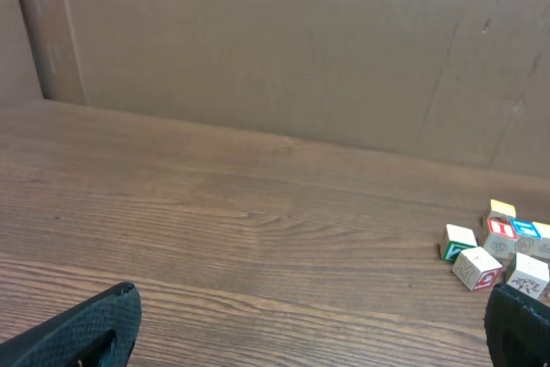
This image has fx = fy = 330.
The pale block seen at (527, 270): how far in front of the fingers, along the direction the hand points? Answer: 19.0 cm
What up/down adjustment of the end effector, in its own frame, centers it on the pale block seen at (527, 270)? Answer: 15.2 cm down
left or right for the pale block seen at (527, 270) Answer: right
